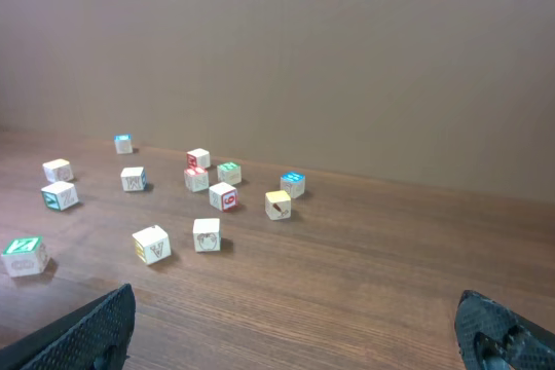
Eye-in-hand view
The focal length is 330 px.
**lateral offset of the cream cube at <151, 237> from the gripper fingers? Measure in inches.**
left by 6.6 in

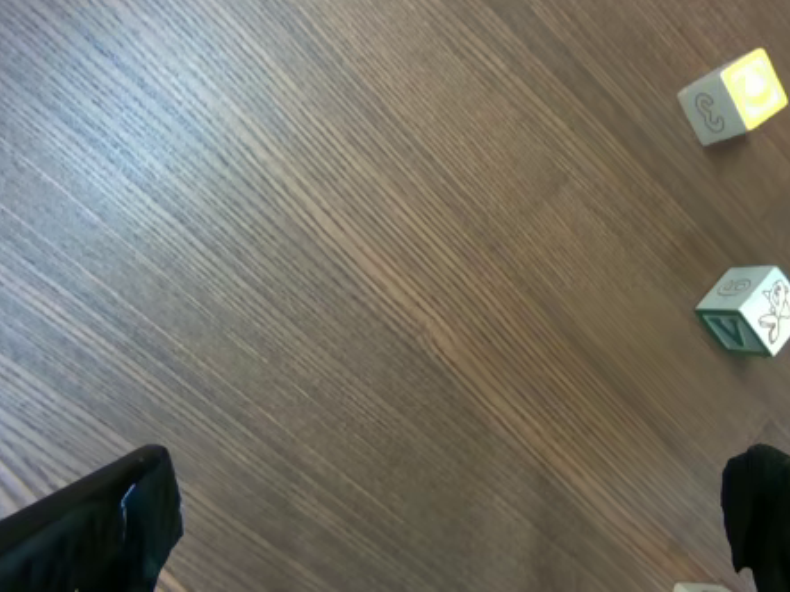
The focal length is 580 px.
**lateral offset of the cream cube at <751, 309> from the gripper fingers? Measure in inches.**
right by 5.1 in

